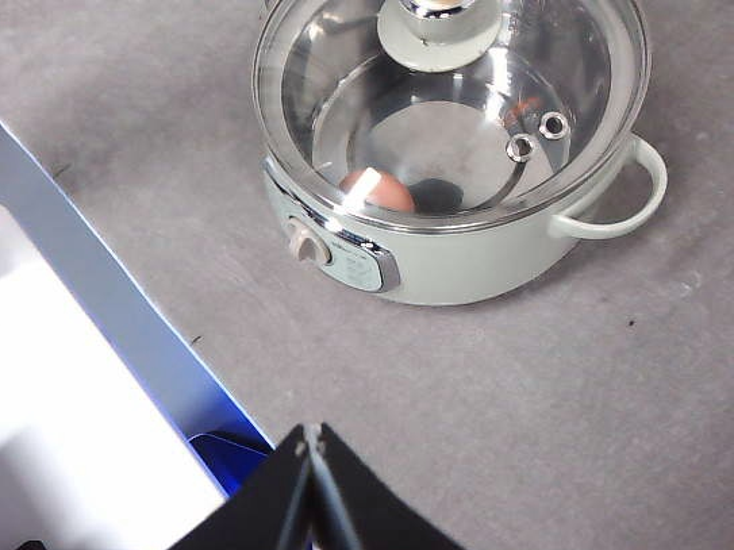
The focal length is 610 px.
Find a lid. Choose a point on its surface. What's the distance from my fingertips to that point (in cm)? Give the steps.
Where the fingertips would meet: pixel (311, 440), depth ≈ 13.4 cm
Lid: pixel (473, 145), depth ≈ 46.6 cm
Ahead = object depth - fingertip depth = 46.6 - 13.4 = 33.2 cm
Right of the fingertips ≈ 12.3 cm
Down from the fingertips ≈ -16.1 cm
Total distance = √(ahead² + right² + down²) = √(33.2² + 12.3² + (-16.1)²) = 38.9 cm
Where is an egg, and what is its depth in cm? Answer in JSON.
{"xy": [372, 185], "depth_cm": 43.4}
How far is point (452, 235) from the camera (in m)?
0.345
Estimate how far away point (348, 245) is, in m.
0.378
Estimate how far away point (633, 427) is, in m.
0.419
